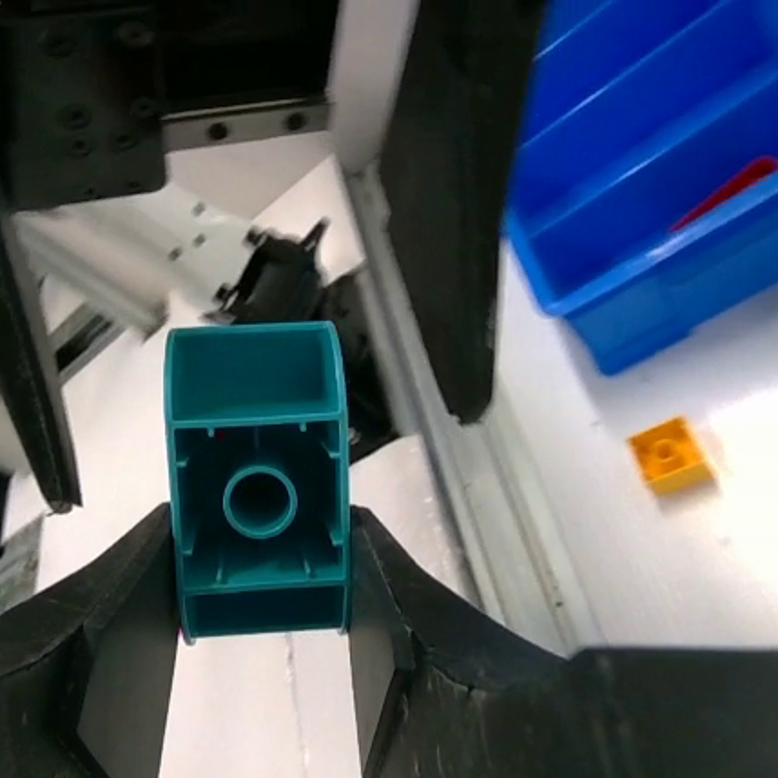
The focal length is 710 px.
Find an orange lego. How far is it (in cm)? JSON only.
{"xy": [671, 454], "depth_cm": 38.5}
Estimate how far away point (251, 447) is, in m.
0.132
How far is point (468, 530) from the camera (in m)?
0.477
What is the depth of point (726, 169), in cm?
42.9
